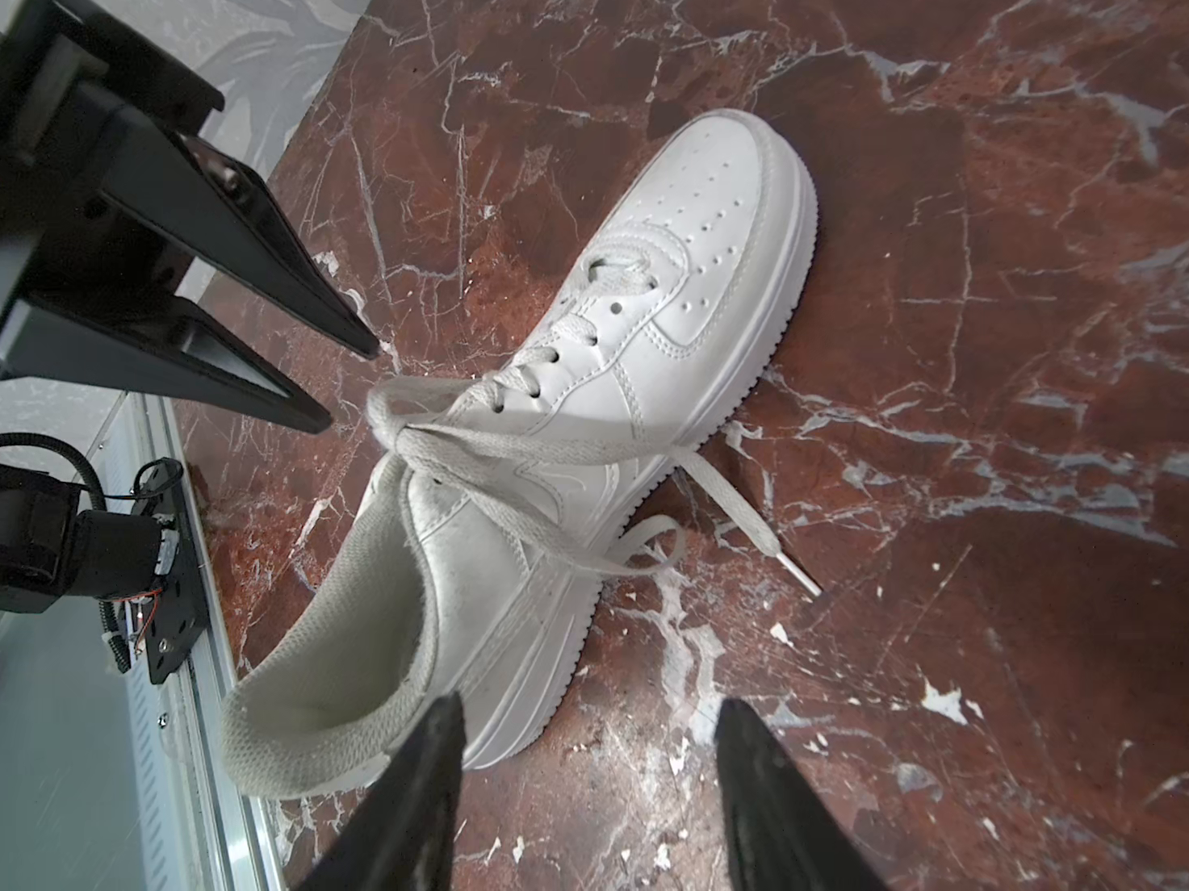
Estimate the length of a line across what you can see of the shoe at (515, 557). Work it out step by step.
Real size ≈ 23.3 cm
Edges: (242, 789), (783, 331)
Size in the image = √((783 - 242)² + (789 - 331)²) = 709 px
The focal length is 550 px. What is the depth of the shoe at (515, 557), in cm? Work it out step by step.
Depth = focal length · real size / size in the image = 550 · 23.3 / 709 = 18.1 cm
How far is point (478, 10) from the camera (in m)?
0.44
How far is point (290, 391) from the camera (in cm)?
18.5
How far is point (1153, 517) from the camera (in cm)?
15.2
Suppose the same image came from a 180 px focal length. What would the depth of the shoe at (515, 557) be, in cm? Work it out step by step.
Depth = focal length · real size / size in the image = 180 · 23.3 / 709 = 5.9 cm
